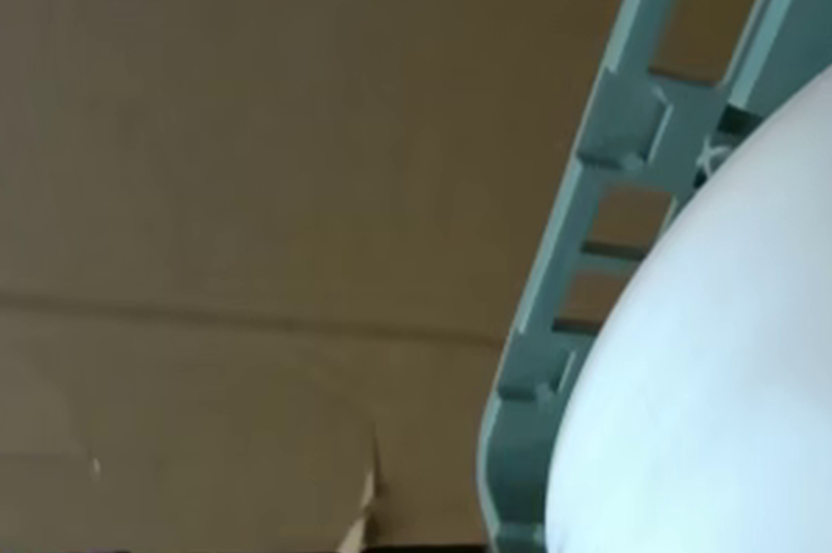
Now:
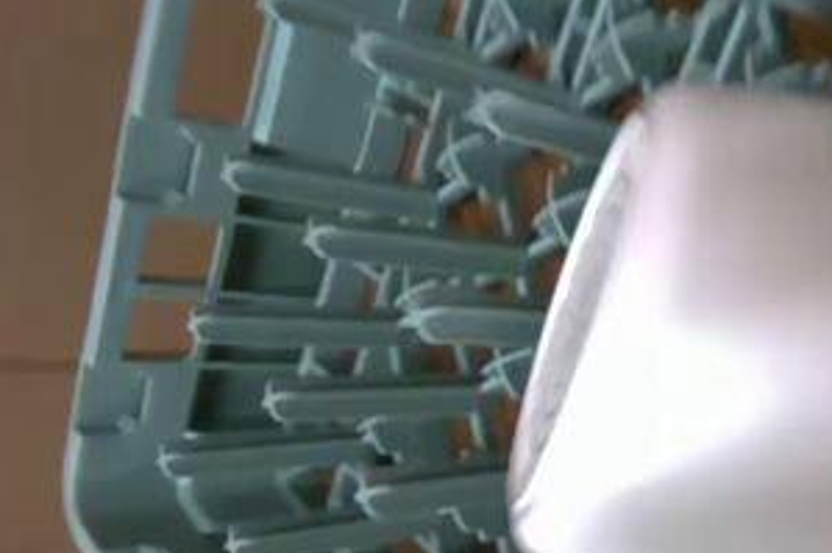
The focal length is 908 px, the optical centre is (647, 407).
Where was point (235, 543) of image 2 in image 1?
hidden
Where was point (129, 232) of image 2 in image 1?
[582, 197]
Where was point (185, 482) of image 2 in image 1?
hidden
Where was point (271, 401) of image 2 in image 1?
hidden
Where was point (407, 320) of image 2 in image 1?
out of view
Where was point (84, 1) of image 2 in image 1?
out of view
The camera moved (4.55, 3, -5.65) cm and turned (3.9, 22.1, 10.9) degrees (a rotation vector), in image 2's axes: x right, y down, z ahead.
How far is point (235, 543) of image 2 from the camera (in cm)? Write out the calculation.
Same point in image 1: hidden, so can't triangulate
Estimated depth ≈ 35.0 cm
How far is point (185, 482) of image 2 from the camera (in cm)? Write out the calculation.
Same point in image 1: hidden, so can't triangulate
Estimated depth ≈ 37.2 cm
